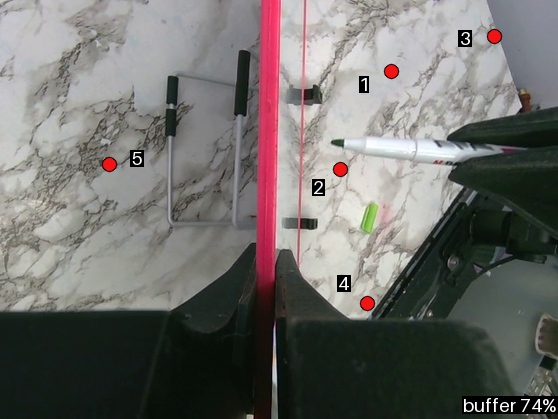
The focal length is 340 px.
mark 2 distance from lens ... 45.6 cm.
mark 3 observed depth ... 61.4 cm.
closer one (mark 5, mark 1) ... Mark 5.
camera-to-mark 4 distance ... 50.2 cm.
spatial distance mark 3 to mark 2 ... 43.6 cm.
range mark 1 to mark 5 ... 39.8 cm.
